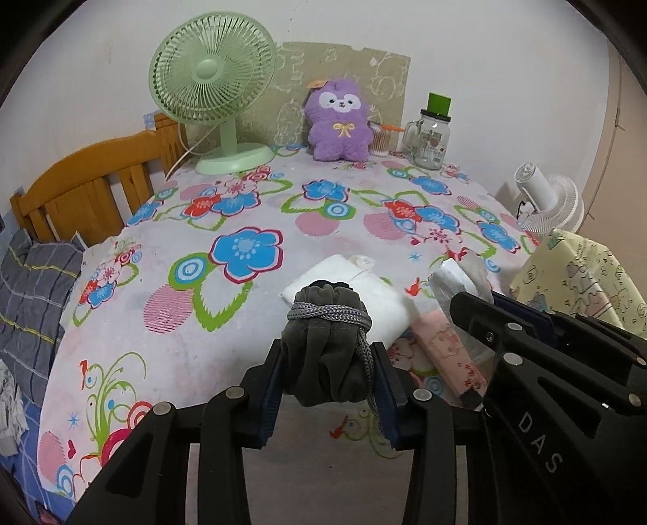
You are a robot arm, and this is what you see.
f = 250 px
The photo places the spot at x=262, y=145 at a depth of 49.0 cm.
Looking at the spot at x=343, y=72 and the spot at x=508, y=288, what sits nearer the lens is the spot at x=508, y=288.
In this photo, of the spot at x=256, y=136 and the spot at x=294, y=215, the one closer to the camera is the spot at x=294, y=215.
